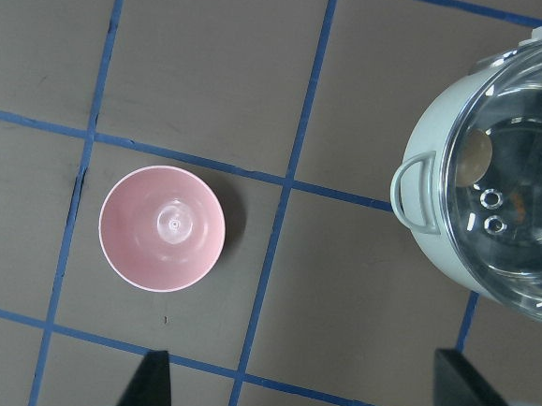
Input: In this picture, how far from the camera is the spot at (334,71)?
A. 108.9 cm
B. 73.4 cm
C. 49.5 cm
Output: C
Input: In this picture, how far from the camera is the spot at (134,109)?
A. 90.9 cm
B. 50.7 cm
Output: B
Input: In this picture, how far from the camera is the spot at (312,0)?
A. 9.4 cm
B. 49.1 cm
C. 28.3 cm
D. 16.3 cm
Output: B
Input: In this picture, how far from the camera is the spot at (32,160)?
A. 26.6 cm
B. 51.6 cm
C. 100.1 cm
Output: B
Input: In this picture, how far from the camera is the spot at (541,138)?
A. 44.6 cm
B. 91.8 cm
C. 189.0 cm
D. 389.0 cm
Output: A
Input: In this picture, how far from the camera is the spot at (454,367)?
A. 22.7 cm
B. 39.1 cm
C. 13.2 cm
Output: C
